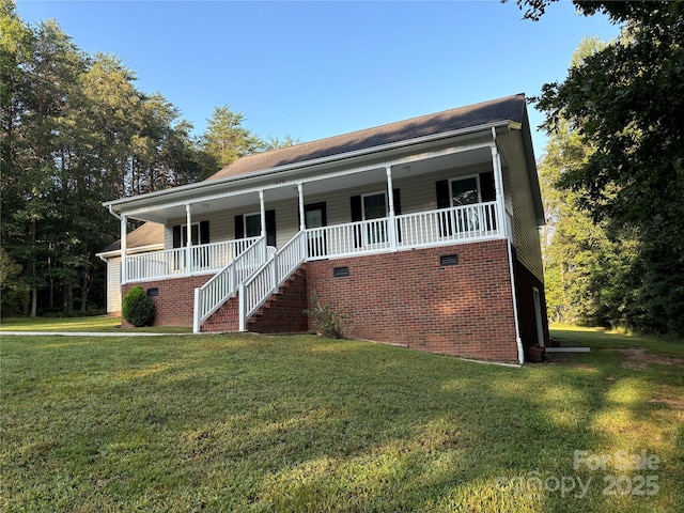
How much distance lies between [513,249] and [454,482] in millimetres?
8027

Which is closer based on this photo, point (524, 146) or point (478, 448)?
point (478, 448)

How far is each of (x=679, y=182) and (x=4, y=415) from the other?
942 centimetres

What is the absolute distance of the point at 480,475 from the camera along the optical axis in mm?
3150

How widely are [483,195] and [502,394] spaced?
687 cm

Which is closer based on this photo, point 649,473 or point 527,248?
point 649,473

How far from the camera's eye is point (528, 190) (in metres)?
16.0

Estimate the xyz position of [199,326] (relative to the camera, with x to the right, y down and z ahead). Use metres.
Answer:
(-3.04, 1.49, 9.54)

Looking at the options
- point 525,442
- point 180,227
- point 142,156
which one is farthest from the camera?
point 142,156

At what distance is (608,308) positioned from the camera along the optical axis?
81.2ft

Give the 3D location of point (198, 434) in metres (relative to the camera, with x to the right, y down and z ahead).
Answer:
(-1.18, 1.47, 3.69)

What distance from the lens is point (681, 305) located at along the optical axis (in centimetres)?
1772

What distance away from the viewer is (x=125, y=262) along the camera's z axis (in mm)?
13781

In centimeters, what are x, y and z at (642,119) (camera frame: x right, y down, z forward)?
(390, -178, 580)

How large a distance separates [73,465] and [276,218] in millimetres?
11491

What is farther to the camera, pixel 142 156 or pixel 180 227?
pixel 142 156

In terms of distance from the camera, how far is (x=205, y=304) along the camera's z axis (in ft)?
32.6

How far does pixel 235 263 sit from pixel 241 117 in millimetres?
34453

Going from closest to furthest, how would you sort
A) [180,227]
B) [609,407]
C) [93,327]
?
1. [609,407]
2. [93,327]
3. [180,227]

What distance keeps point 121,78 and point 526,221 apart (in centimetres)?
3016

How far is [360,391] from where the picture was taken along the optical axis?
509cm

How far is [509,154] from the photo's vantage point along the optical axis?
11.9 metres

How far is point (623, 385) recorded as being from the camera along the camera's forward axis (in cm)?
660
